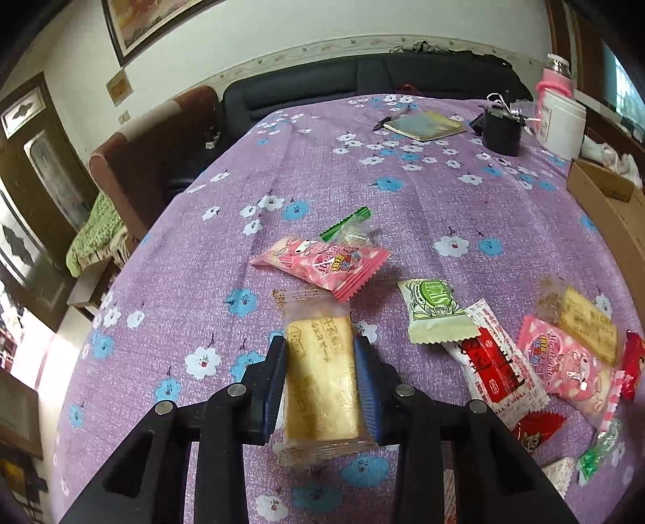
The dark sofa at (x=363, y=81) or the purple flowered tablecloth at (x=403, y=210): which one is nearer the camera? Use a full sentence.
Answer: In the depth comparison of the dark sofa at (x=363, y=81) and the purple flowered tablecloth at (x=403, y=210), the closer one is the purple flowered tablecloth.
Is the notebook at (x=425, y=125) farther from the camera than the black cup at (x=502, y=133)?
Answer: Yes
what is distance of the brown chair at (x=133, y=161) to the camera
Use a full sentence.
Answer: The distance from the camera to the brown chair at (x=133, y=161) is 81.6 cm.
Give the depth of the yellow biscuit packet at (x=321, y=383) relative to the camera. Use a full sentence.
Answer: The yellow biscuit packet at (x=321, y=383) appears at a camera distance of 10.4 cm.
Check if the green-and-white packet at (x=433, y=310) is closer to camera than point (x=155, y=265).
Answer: Yes
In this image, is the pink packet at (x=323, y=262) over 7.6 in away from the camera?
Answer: No
